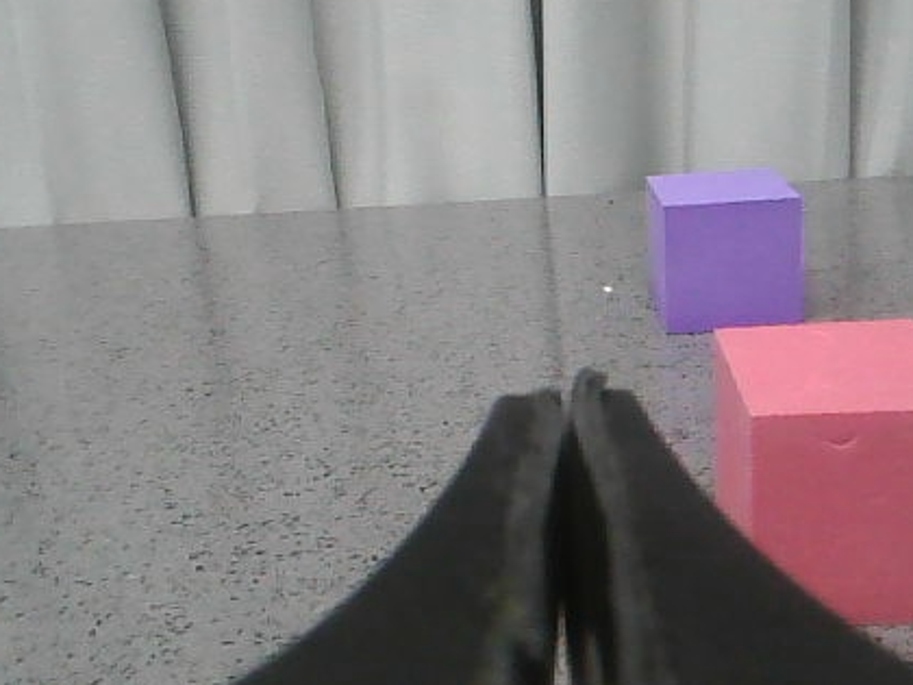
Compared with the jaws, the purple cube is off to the right.
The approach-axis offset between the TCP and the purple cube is 33.5 cm.
